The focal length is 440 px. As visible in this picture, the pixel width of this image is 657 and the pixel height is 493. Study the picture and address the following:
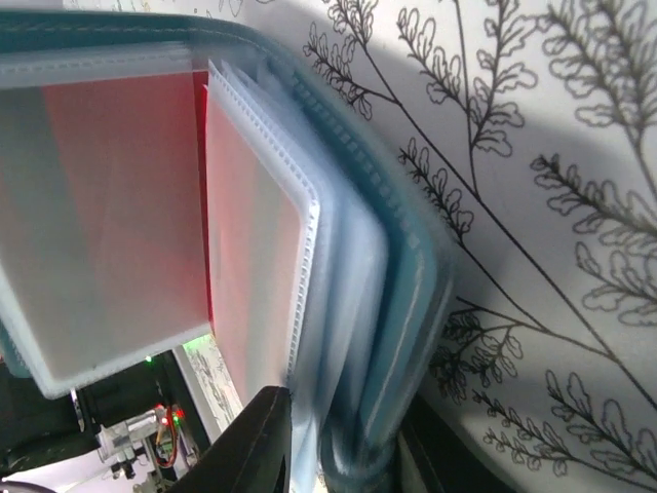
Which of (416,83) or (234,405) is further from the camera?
(234,405)

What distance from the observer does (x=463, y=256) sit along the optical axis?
0.07m

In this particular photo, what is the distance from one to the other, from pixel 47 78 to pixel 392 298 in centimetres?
7.5

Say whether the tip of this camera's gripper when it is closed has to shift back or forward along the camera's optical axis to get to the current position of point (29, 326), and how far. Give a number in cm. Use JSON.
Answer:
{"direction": "forward", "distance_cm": 1.9}

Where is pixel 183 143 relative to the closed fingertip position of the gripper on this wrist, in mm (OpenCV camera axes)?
(-39, -60, 13)

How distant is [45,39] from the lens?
0.08 metres

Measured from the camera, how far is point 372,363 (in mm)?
77

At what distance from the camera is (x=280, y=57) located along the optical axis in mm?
93

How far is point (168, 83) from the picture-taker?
0.319 ft

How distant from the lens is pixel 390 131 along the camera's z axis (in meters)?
0.08

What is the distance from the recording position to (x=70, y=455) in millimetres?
354

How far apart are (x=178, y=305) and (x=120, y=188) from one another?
49 millimetres

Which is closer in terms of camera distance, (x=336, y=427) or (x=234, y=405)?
(x=336, y=427)

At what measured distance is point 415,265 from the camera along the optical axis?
6.4 cm

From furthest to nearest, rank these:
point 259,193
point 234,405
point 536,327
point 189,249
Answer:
1. point 234,405
2. point 189,249
3. point 259,193
4. point 536,327

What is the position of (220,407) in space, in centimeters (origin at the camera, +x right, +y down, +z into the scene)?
(-6.9, 10.2, 28.0)

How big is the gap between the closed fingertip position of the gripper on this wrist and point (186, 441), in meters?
0.35

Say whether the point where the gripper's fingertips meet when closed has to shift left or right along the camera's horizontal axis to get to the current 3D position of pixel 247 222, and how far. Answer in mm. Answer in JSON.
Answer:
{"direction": "left", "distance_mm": 21}

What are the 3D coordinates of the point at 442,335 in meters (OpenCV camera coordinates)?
(0.020, 0.016, 0.078)

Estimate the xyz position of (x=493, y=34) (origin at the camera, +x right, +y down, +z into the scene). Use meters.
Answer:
(0.021, -0.026, 0.055)

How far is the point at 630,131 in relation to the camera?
4.4cm

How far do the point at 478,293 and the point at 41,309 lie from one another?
4.23 inches

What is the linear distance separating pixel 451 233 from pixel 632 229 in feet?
0.09

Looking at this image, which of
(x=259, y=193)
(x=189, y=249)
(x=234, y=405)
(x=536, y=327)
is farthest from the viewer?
(x=234, y=405)

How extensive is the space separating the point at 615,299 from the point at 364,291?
34 millimetres

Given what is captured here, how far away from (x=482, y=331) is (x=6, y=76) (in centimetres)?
9.3
